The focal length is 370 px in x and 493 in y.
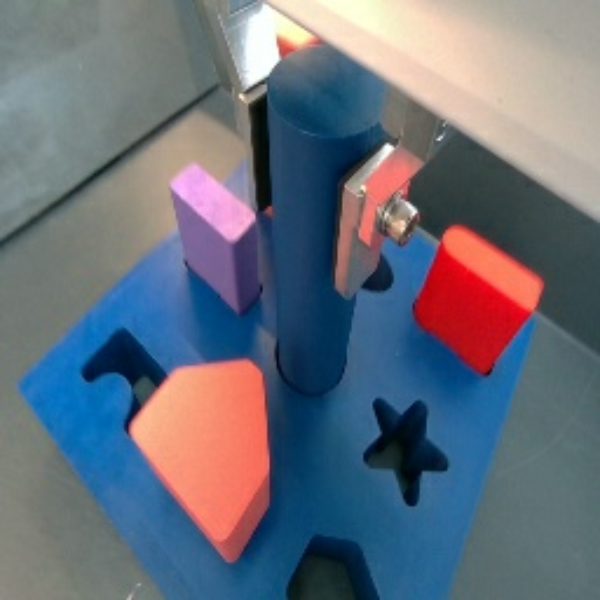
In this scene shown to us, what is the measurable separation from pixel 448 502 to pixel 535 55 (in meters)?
0.174

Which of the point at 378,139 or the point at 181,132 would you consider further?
the point at 181,132

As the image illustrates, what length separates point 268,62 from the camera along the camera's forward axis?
13.4 centimetres

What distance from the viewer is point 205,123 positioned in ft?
1.294

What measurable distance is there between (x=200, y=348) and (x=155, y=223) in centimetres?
14.6

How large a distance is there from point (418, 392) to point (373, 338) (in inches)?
1.40

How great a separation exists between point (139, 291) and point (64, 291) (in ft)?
0.329

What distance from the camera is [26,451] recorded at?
0.236m

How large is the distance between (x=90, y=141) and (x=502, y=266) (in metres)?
0.356

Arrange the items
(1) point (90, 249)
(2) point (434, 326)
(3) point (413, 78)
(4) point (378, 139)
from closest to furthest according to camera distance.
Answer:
(3) point (413, 78) → (4) point (378, 139) → (2) point (434, 326) → (1) point (90, 249)

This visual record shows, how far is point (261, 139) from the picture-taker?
14.2cm

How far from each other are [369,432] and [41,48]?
1.221 feet

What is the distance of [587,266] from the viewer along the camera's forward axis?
0.272 m

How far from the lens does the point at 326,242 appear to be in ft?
0.467

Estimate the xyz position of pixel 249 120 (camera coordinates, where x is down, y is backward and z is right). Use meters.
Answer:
(-0.049, -0.134, -0.016)

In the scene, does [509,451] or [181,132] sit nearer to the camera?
[509,451]

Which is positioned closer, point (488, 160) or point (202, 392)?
point (202, 392)

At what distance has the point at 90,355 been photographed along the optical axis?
0.215 metres

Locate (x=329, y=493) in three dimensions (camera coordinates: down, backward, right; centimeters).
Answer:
(7.4, -18.7, 1.8)

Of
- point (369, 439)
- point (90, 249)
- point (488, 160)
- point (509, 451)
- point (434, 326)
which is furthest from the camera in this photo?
point (90, 249)

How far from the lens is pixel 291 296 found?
0.167 m

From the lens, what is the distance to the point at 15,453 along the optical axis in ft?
0.773

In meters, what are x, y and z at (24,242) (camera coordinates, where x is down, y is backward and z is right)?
(-0.037, -0.311, -0.231)
